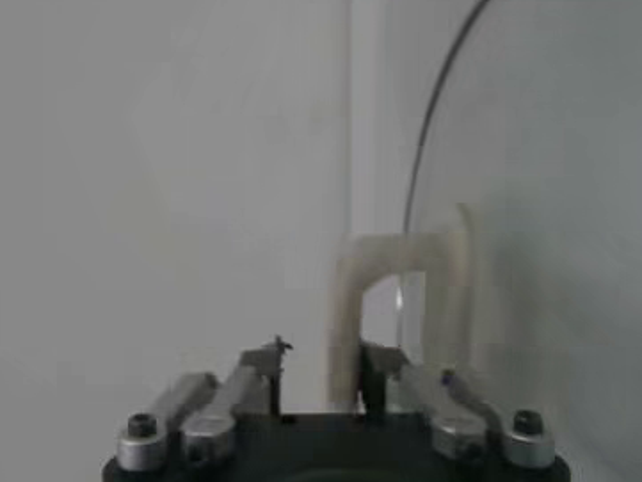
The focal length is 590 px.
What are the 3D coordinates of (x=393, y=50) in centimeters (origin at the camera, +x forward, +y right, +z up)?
(39.4, 4.9, 12.8)

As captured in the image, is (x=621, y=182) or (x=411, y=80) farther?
(x=411, y=80)

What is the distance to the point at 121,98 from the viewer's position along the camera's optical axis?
519 millimetres

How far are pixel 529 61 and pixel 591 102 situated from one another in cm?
4.4

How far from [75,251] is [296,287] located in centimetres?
20.7

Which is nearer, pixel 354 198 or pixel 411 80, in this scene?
pixel 411 80

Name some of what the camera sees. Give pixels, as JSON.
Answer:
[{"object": "white handle", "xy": [347, 319]}]

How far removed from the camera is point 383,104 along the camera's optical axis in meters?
0.42

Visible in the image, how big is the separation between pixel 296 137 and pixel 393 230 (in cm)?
18.9

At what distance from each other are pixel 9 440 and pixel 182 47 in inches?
15.53

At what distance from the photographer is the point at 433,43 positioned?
31.8cm

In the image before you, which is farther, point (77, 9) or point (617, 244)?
point (77, 9)

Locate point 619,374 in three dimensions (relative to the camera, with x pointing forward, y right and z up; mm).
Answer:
(168, 83, -37)

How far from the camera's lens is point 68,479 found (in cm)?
54.0

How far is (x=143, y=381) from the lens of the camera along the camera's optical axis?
0.55 metres

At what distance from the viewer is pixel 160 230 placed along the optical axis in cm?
53.7

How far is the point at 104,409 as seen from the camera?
54.1 cm

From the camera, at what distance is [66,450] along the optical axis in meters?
0.54
